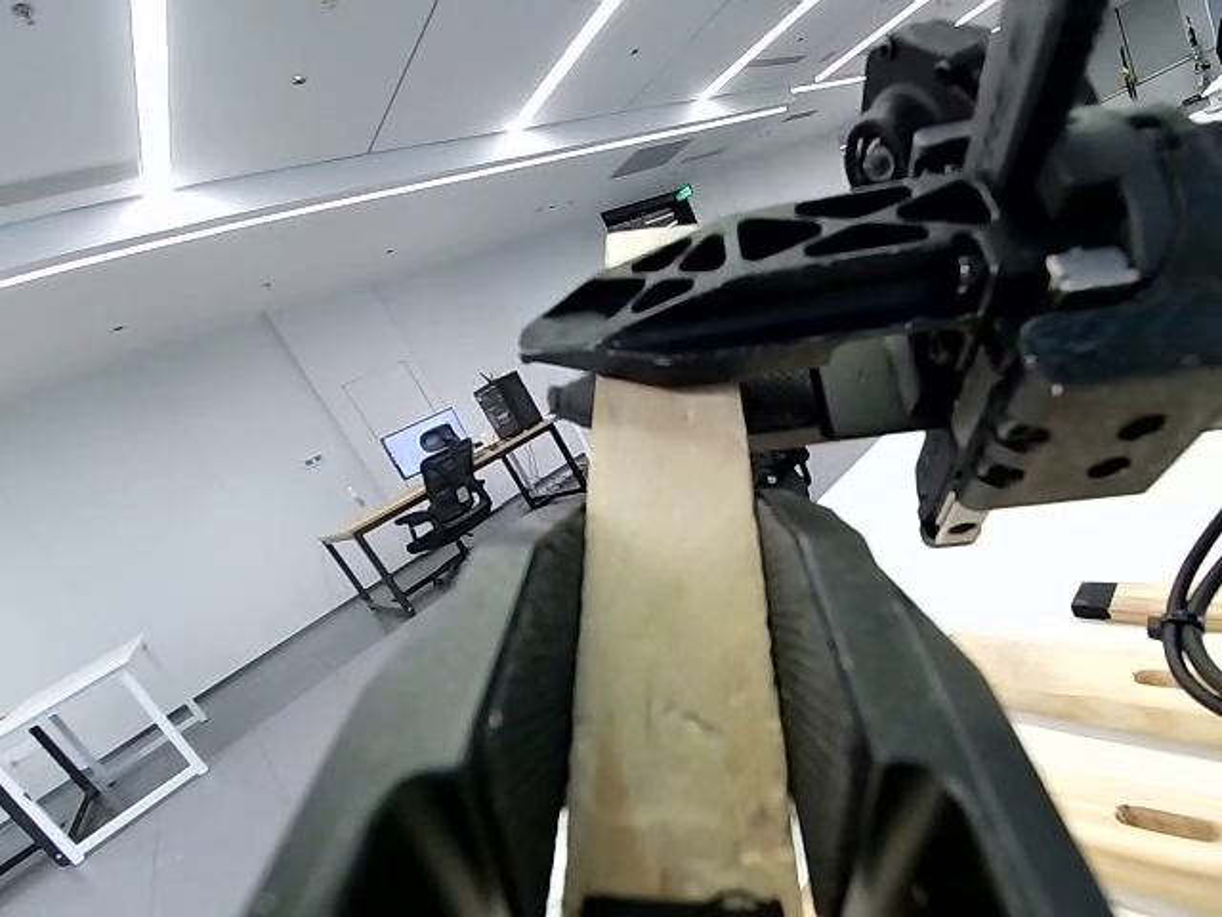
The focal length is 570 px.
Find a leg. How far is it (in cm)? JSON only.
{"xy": [667, 648], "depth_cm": 7.7}
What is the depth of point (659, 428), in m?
0.092
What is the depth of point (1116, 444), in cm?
10.7
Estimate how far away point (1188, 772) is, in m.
0.253
